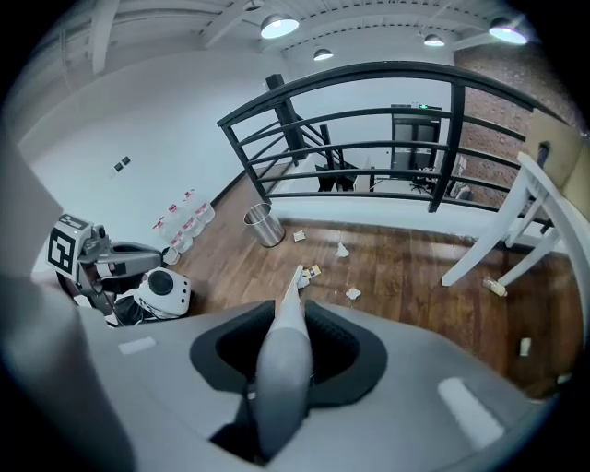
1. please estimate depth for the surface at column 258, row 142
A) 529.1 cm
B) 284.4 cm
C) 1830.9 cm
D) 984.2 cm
B
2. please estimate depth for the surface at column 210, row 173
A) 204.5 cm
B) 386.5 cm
A
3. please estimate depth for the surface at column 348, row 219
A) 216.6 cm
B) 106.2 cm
B
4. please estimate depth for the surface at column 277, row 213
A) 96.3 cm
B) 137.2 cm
B
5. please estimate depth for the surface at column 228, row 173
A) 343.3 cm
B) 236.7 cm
B
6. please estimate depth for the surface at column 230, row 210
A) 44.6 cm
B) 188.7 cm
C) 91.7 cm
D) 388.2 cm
B
